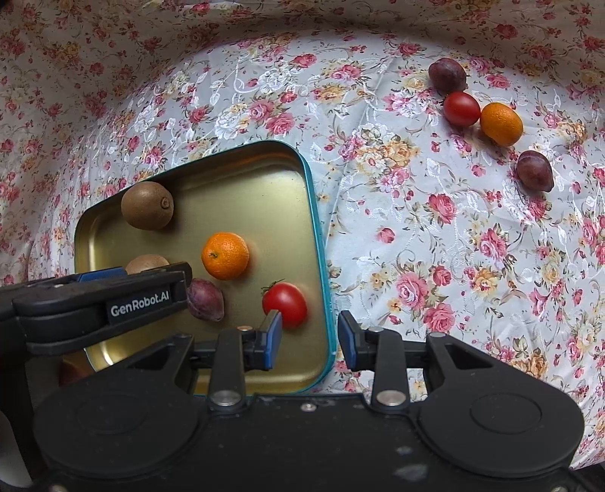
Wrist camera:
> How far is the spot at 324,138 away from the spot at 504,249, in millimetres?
194 mm or so.
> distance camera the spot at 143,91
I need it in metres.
Somewhere near 0.33 m.
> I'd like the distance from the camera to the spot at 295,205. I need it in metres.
The depth is 0.25 m.
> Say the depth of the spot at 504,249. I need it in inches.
The camera is 8 in from the spot at 504,249.
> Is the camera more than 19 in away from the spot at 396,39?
no
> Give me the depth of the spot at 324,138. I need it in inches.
About 10 in.
